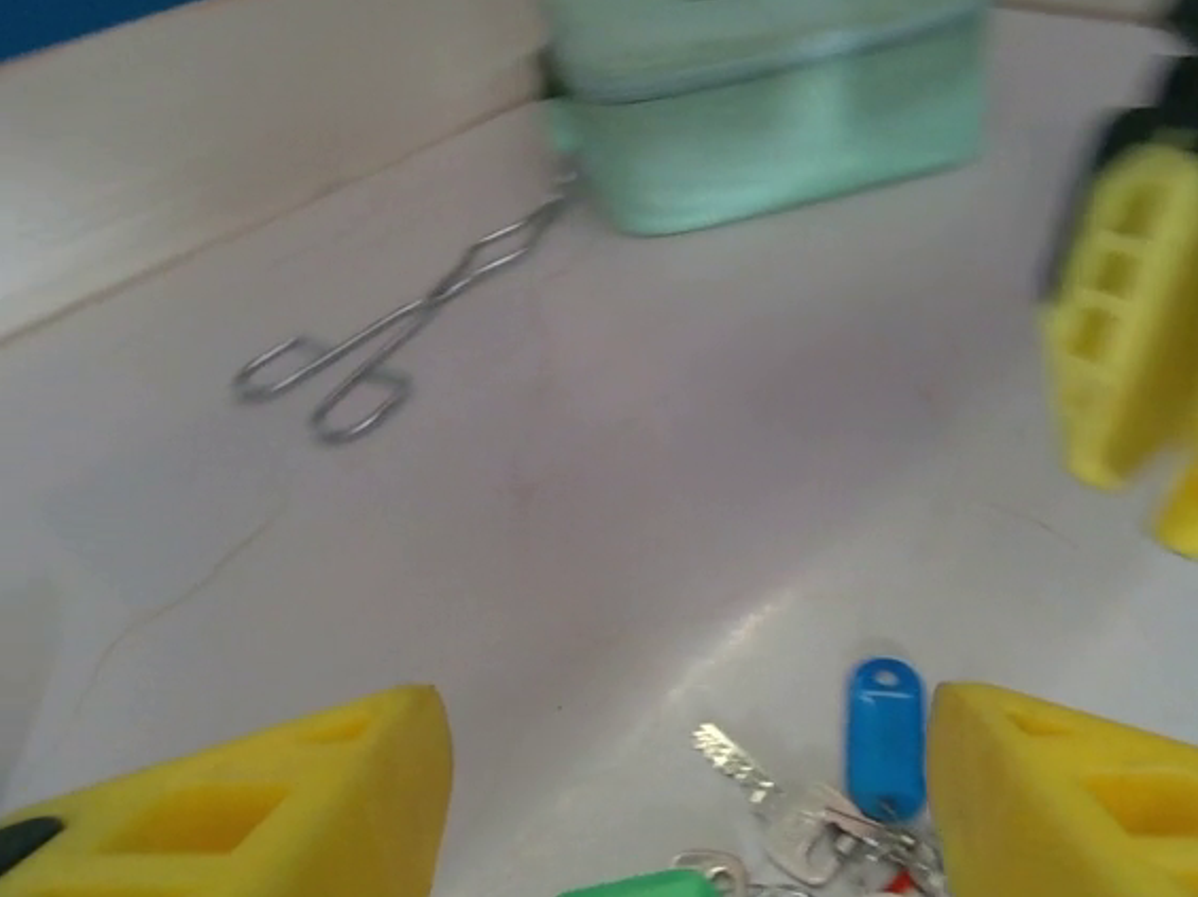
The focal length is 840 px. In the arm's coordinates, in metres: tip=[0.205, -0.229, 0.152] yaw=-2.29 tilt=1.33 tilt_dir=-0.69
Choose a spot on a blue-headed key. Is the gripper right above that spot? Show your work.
Blue-headed key: at (885, 732)
Where the gripper would land: below the picture
Offset right in the picture ~ 0.039 m
Offset up in the picture ~ 0.071 m
Picture right, in the arm's axes = (cos(yaw), sin(yaw)) = (cos(-2.29), sin(-2.29)) = (-0.659, -0.752)
Picture up, in the arm's axes = (-sin(yaw), cos(yaw)) = (0.752, -0.659)
Move = offset right * picture right + offset up * picture up = 0.039 * (-0.659, -0.752) + 0.071 * (0.752, -0.659) = (0.028, -0.076) m
Goal = tip + move = (0.205, -0.229) + (0.028, -0.076) = (0.233, -0.305) m
Distance to move = sqrt(0.028**2 + (-0.076)**2) = 0.081 m
Lined up (within 0.02 m)? 0.081 >= 0.02, so no
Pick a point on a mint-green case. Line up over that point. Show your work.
Mint-green case: at (768, 68)
Where the gripper would land: below the picture
Offset right in the picture ~ 0.037 m
Offset up in the picture ~ 0.369 m
Picture right, in the arm's axes = (cos(yaw), sin(yaw)) = (cos(-2.29), sin(-2.29)) = (-0.659, -0.752)
Picture up, in the arm's axes = (-sin(yaw), cos(yaw)) = (0.752, -0.659)
Move = offset right * picture right + offset up * picture up = 0.037 * (-0.659, -0.752) + 0.369 * (0.752, -0.659) = (0.253, -0.271) m
Goal = tip + move = (0.205, -0.229) + (0.253, -0.271) = (0.458, -0.500) m
Distance to move = sqrt(0.253**2 + (-0.271)**2) = 0.371 m
Lined up before moving (within 0.02 m)? 0.371 >= 0.02, so no
